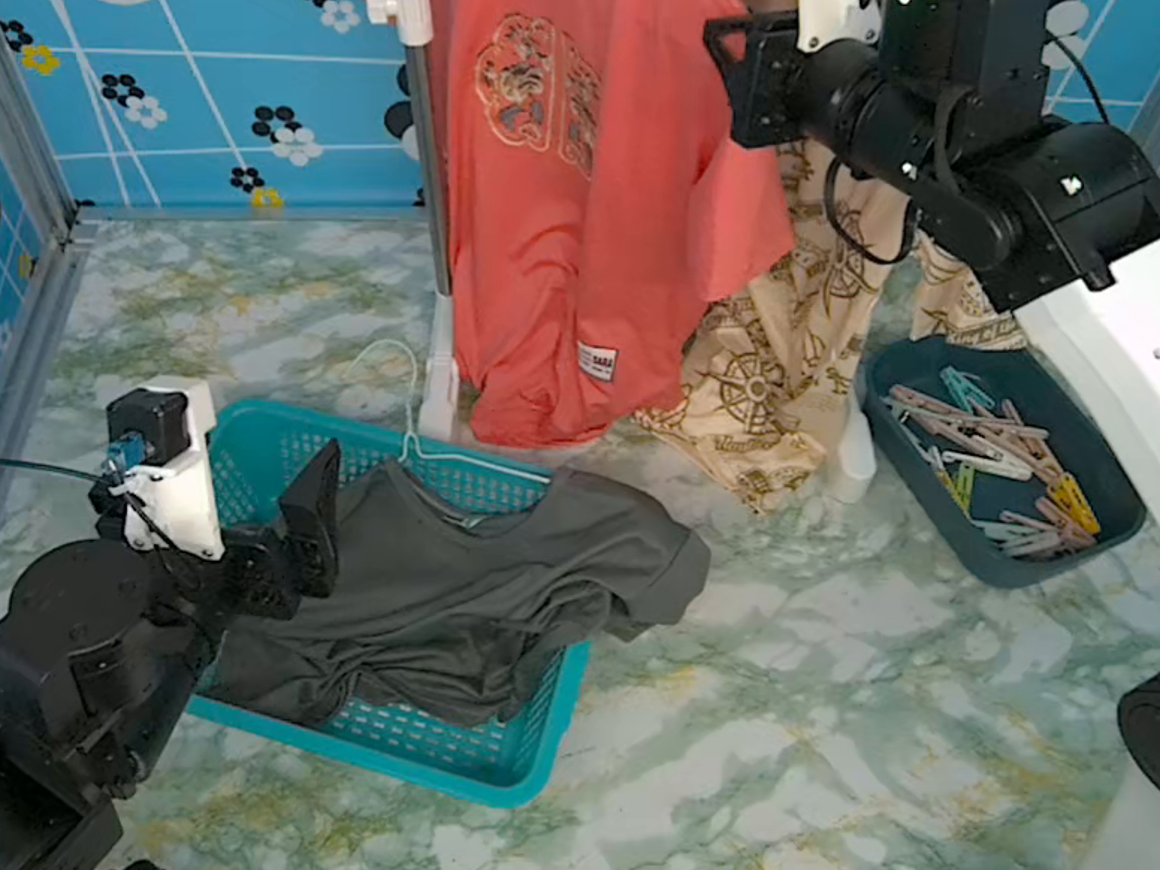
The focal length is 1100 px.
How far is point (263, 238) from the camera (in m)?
1.213
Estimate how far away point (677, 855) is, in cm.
81.4
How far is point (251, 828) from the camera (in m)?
0.828
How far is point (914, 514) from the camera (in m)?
0.992
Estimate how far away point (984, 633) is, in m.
0.925
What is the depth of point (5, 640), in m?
0.448
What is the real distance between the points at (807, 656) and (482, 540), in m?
0.286
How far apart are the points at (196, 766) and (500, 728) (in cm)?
23.8
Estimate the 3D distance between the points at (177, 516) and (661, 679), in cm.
48.8
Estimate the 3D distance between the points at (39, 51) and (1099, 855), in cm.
110.8
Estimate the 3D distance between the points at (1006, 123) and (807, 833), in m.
0.574
